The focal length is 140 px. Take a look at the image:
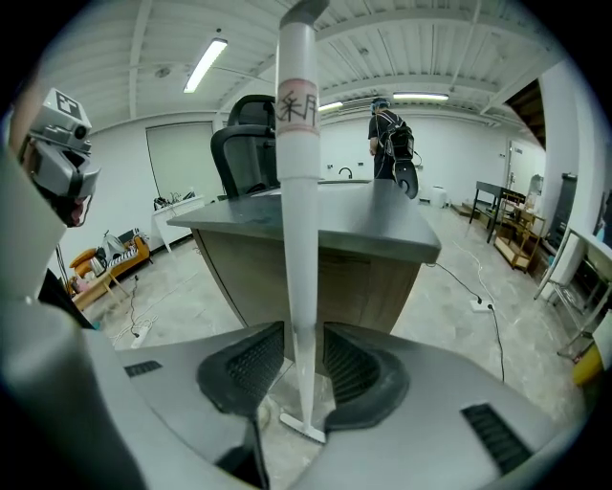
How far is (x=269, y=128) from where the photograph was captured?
457mm

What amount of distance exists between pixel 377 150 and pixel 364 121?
126.95 inches

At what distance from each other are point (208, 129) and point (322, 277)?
427.3 cm

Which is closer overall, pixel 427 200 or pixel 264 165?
pixel 264 165

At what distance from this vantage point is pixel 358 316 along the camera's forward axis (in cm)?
17.5

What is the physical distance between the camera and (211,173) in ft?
9.374

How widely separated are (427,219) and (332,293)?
305.4cm

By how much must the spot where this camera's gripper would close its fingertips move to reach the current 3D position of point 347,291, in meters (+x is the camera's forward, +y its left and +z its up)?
(0.057, -0.056, 0.005)

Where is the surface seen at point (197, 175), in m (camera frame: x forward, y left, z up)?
(2.629, 2.483, 1.711)

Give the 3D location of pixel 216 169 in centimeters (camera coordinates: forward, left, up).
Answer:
(290.9, 216.9, 195.2)

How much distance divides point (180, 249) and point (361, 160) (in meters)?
5.020

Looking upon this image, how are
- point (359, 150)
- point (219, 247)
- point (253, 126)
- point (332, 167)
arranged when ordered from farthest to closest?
point (332, 167)
point (359, 150)
point (253, 126)
point (219, 247)

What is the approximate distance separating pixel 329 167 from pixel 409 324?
4.858 m

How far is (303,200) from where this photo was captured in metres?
0.083

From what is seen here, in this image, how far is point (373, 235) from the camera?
75mm

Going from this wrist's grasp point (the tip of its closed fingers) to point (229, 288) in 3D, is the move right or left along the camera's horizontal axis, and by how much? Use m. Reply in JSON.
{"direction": "left", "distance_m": 0.200}

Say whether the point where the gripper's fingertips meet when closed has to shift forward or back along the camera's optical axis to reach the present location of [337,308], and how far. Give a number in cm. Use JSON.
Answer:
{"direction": "forward", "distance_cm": 8.1}

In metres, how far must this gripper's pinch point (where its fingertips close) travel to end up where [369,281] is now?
0.083

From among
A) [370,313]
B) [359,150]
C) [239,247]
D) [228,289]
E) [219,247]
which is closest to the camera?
[370,313]

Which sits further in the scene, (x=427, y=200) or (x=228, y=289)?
(x=427, y=200)

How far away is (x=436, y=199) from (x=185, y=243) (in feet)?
19.043

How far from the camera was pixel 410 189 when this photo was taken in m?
1.309

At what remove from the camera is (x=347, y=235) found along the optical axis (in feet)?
0.262

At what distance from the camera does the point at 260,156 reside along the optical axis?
1.760ft

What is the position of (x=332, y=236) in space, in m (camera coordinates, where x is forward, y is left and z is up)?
(0.084, -0.015, 0.008)

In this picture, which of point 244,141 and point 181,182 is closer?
point 244,141

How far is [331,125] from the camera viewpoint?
363.8 cm
